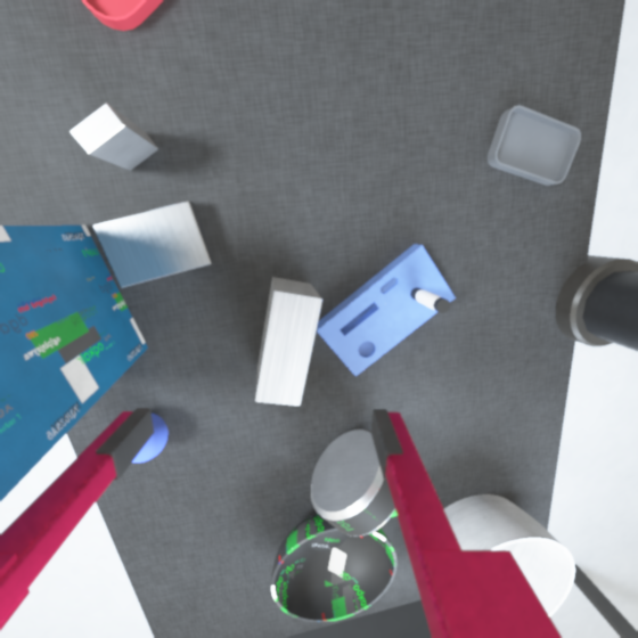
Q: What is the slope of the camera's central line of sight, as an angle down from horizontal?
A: 71°
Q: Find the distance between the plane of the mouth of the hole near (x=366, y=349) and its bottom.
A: 5mm
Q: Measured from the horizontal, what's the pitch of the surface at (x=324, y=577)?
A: 43°
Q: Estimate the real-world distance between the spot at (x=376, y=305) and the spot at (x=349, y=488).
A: 156mm
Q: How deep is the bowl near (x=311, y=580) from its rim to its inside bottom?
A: 47mm
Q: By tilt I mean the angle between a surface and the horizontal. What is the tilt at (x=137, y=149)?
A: 90°
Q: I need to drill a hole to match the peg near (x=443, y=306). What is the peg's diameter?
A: 11mm
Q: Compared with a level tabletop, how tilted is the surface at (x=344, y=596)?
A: 70°
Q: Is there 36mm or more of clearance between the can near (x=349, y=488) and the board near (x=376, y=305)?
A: yes
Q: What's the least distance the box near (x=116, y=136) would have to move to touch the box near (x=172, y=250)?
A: 31mm
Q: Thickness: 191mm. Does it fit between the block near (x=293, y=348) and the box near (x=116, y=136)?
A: no
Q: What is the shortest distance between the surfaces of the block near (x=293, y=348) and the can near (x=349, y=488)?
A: 86mm
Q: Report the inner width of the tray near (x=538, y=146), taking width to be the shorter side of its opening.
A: 41mm
